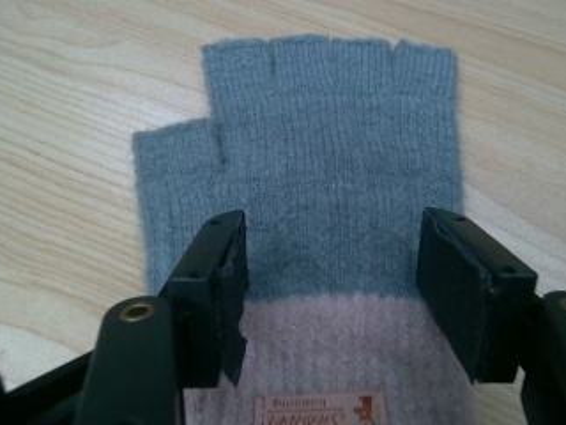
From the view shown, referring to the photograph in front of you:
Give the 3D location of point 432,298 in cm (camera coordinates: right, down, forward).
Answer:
(3.5, 2.0, 8.7)

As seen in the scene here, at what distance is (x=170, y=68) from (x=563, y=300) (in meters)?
0.15

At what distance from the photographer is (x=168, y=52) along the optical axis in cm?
16.0

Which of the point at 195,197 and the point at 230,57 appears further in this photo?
the point at 230,57

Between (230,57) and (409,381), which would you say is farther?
(230,57)

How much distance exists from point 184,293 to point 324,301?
57mm

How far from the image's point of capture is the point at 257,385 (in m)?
0.09

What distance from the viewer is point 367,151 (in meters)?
0.13

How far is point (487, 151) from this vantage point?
0.14 metres

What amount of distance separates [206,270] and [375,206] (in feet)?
0.19

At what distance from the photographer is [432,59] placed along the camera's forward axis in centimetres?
15.0

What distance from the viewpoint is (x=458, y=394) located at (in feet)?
0.34

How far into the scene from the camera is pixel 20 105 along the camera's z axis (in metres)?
0.15

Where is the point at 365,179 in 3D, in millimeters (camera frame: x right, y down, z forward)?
(25, -10, 116)

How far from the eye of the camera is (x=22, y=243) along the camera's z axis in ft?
0.43

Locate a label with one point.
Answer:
(317, 413)

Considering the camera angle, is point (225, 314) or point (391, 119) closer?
point (225, 314)

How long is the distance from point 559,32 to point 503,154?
0.225 feet
